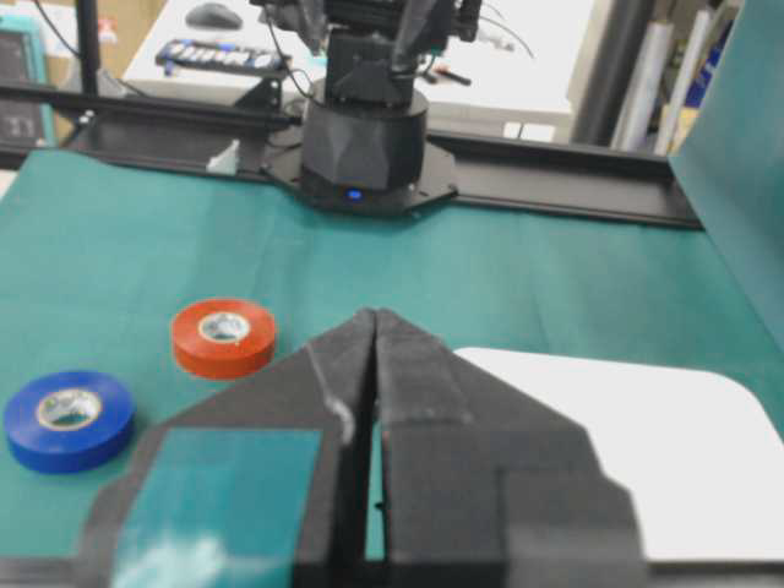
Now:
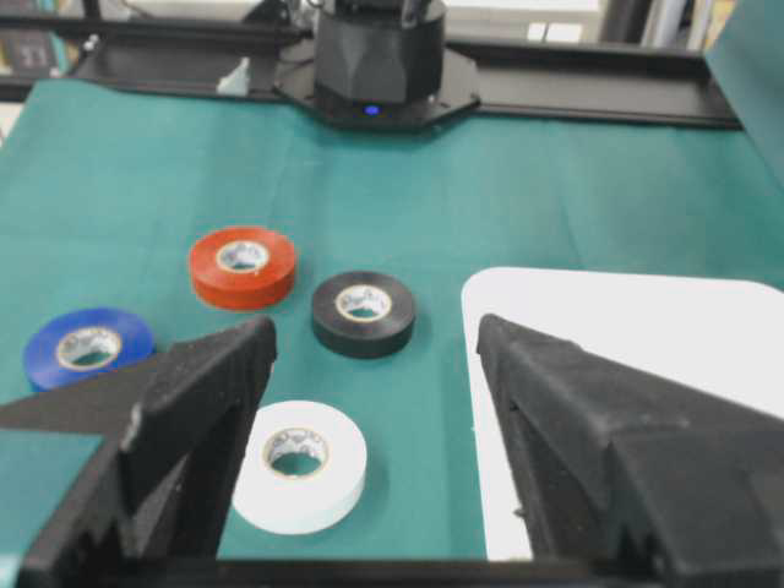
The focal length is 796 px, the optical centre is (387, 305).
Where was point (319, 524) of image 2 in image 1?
out of view
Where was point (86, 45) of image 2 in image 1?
[81, 120]
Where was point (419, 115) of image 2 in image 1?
[399, 202]
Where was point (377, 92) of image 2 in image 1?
[360, 178]
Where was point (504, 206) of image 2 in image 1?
[477, 291]
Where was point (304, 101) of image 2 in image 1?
[290, 183]
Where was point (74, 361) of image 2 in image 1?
[53, 422]
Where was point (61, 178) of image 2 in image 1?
[50, 244]
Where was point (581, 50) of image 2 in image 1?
[554, 150]
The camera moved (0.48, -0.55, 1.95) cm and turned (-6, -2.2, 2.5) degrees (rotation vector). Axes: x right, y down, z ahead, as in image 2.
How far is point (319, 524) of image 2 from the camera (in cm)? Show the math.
In image 1: out of view, so can't triangulate
Estimated depth ≈ 40.7 cm
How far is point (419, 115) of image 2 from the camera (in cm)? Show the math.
In image 1: (399, 202)
Lens distortion: small
With the camera's turn undone = (399, 202) rotated by (6, 2.2, -2.5) degrees = (424, 114)
Disparity in x = 424 − 419 = 5 px, too small to triangulate
Estimated depth ≈ 73.9 cm
